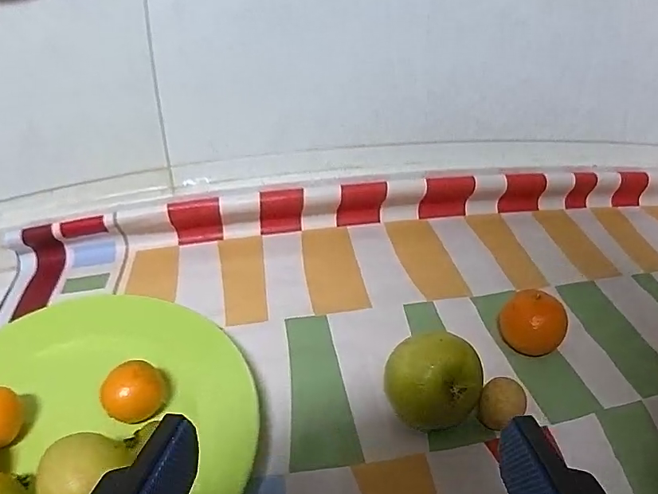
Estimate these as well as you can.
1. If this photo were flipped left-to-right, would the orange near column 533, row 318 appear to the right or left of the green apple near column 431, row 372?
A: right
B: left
B
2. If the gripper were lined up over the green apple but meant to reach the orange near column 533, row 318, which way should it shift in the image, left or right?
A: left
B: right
B
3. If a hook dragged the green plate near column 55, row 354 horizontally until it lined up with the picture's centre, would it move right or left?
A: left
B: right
B
